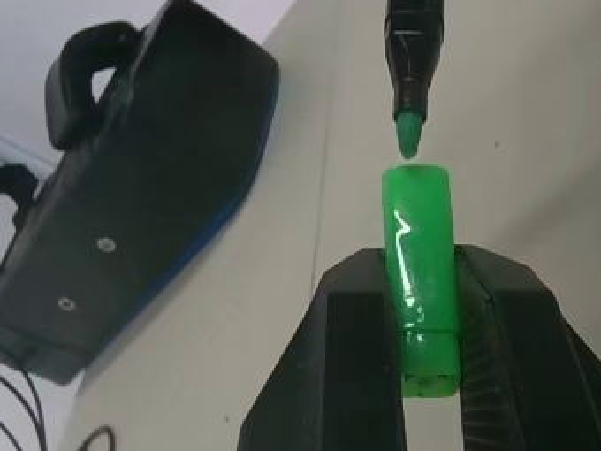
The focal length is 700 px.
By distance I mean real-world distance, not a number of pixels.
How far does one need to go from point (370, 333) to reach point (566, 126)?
0.17 m

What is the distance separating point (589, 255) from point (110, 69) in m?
0.45

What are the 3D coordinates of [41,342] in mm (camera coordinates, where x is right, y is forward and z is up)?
(-220, 620, -100)

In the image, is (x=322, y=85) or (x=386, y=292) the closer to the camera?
(x=386, y=292)

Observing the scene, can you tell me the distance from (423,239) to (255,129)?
43.7 cm

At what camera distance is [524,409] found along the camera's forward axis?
2.51 inches

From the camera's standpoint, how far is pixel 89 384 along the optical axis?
0.63m

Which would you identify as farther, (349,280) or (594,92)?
(594,92)

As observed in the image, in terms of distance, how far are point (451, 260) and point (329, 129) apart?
335 millimetres

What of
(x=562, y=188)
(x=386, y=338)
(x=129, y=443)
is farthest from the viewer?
(x=129, y=443)

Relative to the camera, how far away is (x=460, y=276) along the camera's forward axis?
0.09 metres

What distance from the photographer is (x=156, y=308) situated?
22.15 inches

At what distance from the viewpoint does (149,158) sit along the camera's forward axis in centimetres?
47.5

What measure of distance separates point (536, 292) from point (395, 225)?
2.3 cm

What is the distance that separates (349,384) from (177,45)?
0.49 metres

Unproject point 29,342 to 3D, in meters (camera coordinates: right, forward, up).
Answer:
(-0.231, 0.621, -0.100)

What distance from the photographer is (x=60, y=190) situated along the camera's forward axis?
1.658 feet

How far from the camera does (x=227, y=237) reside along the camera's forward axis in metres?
0.49

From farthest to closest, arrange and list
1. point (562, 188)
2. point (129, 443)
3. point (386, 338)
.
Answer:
point (129, 443) → point (562, 188) → point (386, 338)

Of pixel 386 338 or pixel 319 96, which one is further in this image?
pixel 319 96

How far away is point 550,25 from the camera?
0.848 ft

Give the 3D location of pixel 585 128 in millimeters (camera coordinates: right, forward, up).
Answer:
(89, 211, 30)

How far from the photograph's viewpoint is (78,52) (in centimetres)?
55.1
